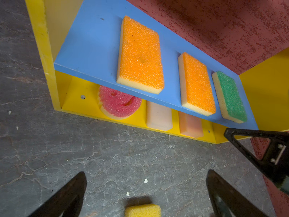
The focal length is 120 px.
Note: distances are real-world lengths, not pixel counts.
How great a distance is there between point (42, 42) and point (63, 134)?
0.175 meters

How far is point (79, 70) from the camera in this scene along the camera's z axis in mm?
153

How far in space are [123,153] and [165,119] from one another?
0.135 meters

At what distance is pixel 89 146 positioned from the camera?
0.840 feet

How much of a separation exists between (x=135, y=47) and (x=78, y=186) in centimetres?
17.1

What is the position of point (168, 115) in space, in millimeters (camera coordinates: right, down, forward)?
(66, 17, 339)

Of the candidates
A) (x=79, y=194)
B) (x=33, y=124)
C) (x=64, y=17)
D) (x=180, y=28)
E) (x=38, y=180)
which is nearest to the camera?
(x=79, y=194)

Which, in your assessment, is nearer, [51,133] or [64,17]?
[64,17]

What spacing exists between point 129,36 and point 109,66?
54 mm

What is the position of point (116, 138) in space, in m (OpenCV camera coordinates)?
(-0.066, 0.065, 0.289)

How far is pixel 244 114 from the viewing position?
28.6 cm

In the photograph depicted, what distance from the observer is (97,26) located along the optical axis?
0.627ft

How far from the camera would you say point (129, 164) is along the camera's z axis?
28.2 centimetres

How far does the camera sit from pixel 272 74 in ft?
1.135

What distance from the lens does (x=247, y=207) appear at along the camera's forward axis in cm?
6.0

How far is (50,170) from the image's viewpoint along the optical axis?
8.46 inches

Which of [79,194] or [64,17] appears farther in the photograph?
[64,17]
